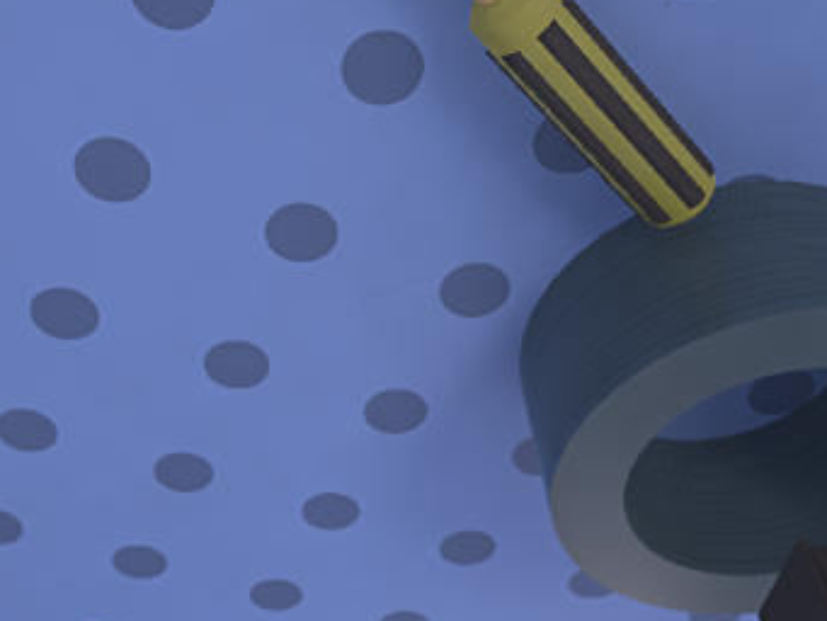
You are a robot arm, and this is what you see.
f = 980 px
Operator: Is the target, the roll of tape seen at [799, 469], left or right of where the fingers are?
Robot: Right
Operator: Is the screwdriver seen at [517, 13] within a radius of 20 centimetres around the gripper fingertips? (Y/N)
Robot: Y
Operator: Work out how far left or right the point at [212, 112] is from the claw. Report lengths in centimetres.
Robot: 2.9 centimetres left
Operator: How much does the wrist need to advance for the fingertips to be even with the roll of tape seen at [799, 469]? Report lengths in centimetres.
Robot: 11.0 centimetres
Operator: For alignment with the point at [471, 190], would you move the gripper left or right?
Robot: Right
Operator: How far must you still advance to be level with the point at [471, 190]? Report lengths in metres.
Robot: 0.133 metres
